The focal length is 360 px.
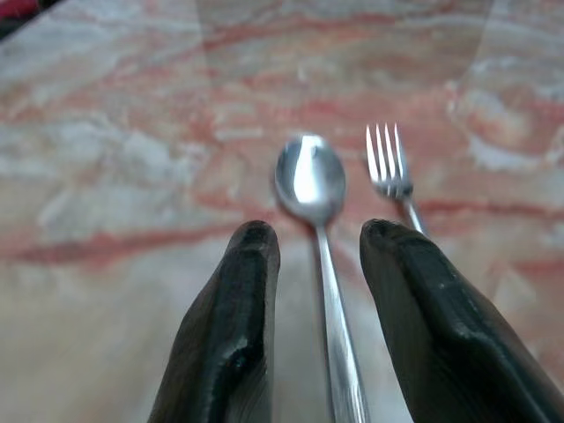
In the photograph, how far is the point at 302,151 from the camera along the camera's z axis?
0.583 ft

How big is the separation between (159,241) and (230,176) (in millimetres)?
53

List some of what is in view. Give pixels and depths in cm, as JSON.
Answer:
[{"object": "shiny metal spoon", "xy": [310, 176], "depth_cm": 16.9}]

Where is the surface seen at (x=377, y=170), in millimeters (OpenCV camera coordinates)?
(51, -20, 191)

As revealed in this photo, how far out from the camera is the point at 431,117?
23.4 cm

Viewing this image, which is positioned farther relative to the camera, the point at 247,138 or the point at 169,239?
the point at 247,138

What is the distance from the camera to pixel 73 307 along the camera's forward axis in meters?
0.135

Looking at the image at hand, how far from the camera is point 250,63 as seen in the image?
0.303 m

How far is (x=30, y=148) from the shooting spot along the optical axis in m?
0.212

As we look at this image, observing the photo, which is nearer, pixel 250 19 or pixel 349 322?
pixel 349 322

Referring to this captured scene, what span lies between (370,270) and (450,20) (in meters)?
0.400

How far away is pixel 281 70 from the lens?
11.51 inches

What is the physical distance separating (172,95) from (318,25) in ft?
0.662

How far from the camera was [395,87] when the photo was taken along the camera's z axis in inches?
10.53

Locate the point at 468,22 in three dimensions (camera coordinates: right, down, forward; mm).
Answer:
(206, -205, 390)

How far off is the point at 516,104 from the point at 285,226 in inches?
7.93

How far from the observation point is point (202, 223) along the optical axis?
6.56 inches

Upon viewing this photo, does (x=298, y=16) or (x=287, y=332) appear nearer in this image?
(x=287, y=332)
